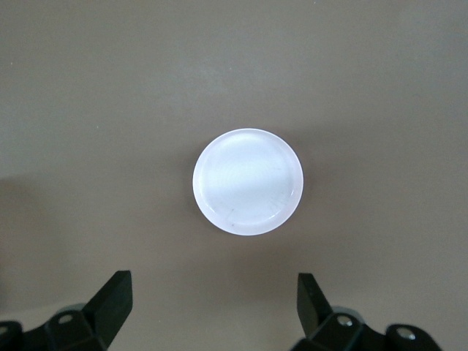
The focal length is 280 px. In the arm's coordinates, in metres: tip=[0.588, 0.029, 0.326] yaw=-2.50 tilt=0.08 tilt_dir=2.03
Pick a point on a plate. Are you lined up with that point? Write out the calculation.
Plate: at (247, 173)
Where the gripper would land: (230, 174)
Offset right in the picture ≈ 0.029 m
Offset up in the picture ≈ 0.001 m
Picture right, in the arm's axes = (cos(yaw), sin(yaw)) = (cos(-2.50), sin(-2.50)) = (-0.801, -0.598)
Picture up, in the arm's axes = (-sin(yaw), cos(yaw)) = (0.598, -0.801)
Move = offset right · picture right + offset up · picture up = 0.029 · (-0.801, -0.598) + 0.001 · (0.598, -0.801) = (-0.023, -0.018) m
Goal = tip + move = (0.588, 0.029) + (-0.023, -0.018) = (0.565, 0.011) m
Length of the move = √((-0.023)² + (-0.018)²) = 0.029 m
Lined up (within 0.02 m)? 0.029 ≥ 0.02, so no
